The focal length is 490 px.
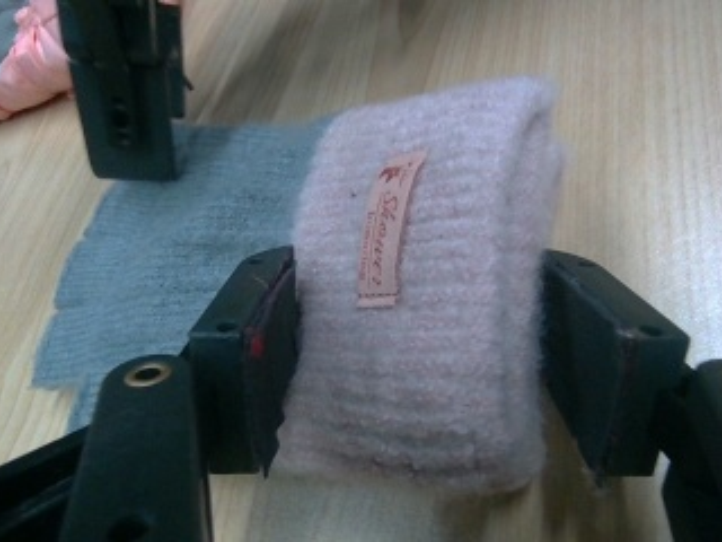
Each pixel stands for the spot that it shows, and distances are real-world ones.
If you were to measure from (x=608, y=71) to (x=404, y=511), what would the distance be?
0.124 m

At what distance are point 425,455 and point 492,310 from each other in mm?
32

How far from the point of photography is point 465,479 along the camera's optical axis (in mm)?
92

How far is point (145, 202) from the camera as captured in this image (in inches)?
6.98

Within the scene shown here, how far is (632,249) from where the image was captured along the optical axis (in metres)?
0.108

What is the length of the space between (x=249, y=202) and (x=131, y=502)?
0.383 ft

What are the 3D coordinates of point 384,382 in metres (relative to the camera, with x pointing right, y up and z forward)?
(0.005, -0.022, 0.096)

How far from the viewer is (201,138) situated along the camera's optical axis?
185mm

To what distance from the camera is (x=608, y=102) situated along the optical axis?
127mm

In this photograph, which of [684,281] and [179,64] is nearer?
[684,281]

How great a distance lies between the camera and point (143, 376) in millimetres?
69

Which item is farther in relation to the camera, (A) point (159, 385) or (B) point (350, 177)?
(B) point (350, 177)

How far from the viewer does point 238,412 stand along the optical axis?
72 mm

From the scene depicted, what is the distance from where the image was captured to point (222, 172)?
0.552ft

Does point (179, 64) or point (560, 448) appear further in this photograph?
point (179, 64)

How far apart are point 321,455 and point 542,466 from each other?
44mm

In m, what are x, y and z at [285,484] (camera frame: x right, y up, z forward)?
(-0.018, -0.051, 0.116)

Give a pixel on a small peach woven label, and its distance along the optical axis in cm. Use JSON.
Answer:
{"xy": [389, 233], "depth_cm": 9.3}
